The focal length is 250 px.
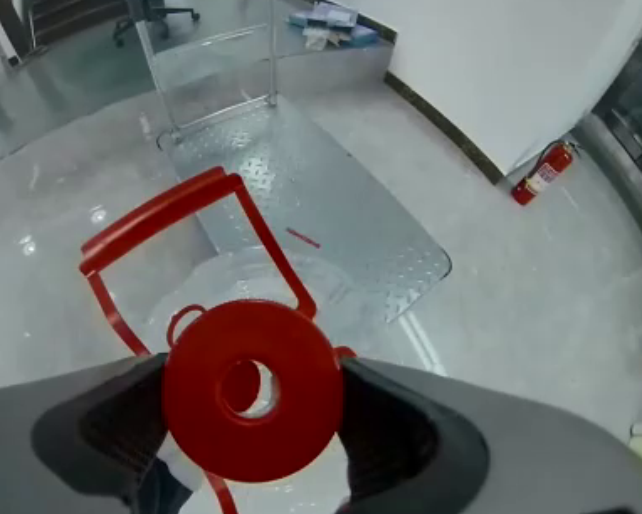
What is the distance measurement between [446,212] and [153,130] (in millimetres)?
1504

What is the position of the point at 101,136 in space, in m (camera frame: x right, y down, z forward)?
(-1.018, -0.570, 0.837)

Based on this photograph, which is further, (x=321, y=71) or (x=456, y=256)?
(x=321, y=71)

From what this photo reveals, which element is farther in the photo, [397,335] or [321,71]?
[321,71]

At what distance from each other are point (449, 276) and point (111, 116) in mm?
1650

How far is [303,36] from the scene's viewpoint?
4.089 feet

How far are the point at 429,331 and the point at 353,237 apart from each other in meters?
0.47

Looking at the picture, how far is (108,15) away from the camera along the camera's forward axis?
1168 millimetres

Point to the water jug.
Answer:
(227,286)

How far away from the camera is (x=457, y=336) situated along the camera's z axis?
952 mm

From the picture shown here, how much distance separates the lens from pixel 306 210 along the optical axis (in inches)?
31.91

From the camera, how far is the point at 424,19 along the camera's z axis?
3.754 ft

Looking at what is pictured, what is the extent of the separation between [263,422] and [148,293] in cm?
92.6

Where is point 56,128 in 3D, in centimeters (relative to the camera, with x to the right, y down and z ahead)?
(-113.9, -56.4, 65.1)

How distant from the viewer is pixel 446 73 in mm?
1268

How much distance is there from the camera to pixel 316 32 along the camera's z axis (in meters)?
1.15

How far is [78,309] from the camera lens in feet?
2.22

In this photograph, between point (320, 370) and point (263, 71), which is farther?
point (263, 71)
